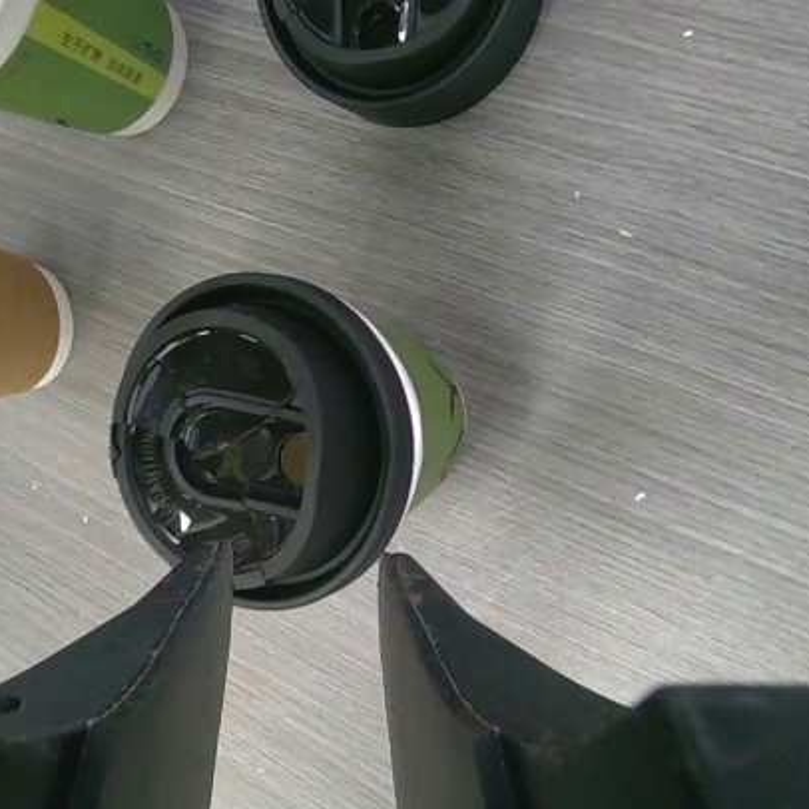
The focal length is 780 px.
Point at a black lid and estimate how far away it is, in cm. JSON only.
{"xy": [399, 60], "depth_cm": 24.0}
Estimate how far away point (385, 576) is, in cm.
12.8
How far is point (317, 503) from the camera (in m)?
0.180
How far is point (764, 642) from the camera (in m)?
0.263
